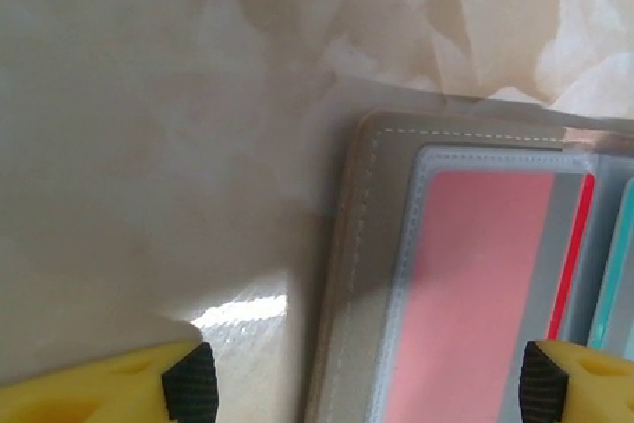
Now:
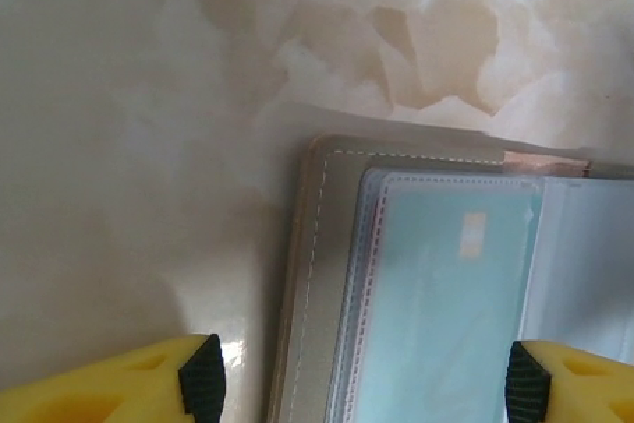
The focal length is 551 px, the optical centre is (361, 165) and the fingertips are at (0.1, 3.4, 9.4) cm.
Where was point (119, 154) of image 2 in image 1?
[158, 173]
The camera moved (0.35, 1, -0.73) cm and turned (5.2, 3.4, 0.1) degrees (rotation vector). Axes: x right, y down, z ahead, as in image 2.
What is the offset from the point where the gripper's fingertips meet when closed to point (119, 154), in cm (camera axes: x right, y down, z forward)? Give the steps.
In image 1: (158, 173)
Lens distortion: small
Corrected for the turn = (158, 173) rotated by (-5.2, -3.4, -0.1) degrees = (119, 224)
Disparity in y = 224 − 154 = 70 px
Pixels from centre = 224 − 165 = 59 px
Depth = (focal length × move down − pixels from centre × move ahead) ÷ disparity = (551 × 1 − 59 × (-0.73)) ÷ 70 = (551 − (-43.07)) ÷ 70 = 594.07 ÷ 70 = 8.5 cm
Right of the camera = (x − centre x) × depth ÷ focal length = (119 − 361) × 8.5 ÷ 551 = -3.7 cm
Down from the camera = (y − centre y) × depth ÷ focal length = (154 − 165) × 8.5 ÷ 551 = -0.2 cm
From the fingertips = (right, down, depth) − fingertips = (-3.7, -0.2, 8.5) − (0.1, 3.4, 9.4) = (-3.8, -3.6, -0.9) cm
If I closed now, would that point be between the fingertips? no
